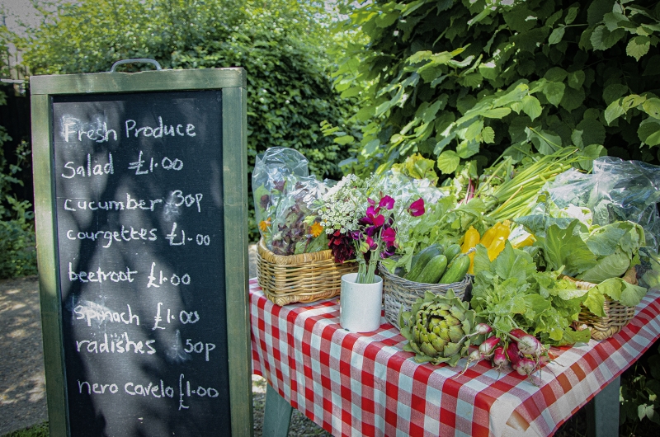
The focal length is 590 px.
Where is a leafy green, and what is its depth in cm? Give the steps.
Pixel: (525, 298)
Endpoints: (474, 268), (589, 334)
Span in the image = √((589 - 474)² + (334 - 268)²) = 133 px
Physical span ≈ 28.6 cm
Distance = focal length · physical span / span in the image = 590 · 28.6 / 133 = 126.9 cm
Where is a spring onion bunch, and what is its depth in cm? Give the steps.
Pixel: (521, 184)
Endpoints: (485, 205), (577, 150)
Span in the image = √((577 - 485)² + (205 - 150)²) = 107 px
Physical span ≈ 32.5 cm
Distance = focal length · physical span / span in the image = 590 · 32.5 / 107 = 179.2 cm
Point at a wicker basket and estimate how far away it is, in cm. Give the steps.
Pixel: (299, 275)
Endpoints: (256, 274), (356, 270)
Span in the image = √((356 - 256)² + (274 - 270)²) = 100 px
Physical span ≈ 26.0 cm
Distance = focal length · physical span / span in the image = 590 · 26.0 / 100 = 153.4 cm
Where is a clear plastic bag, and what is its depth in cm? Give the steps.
Pixel: (288, 203)
Endpoints: (275, 148), (299, 252)
Span in the image = √((299 - 275)² + (252 - 148)²) = 107 px
Physical span ≈ 29.2 cm
Distance = focal length · physical span / span in the image = 590 · 29.2 / 107 = 161.0 cm
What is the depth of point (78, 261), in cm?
144.4
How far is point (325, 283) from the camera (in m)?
1.565
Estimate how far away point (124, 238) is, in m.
1.433
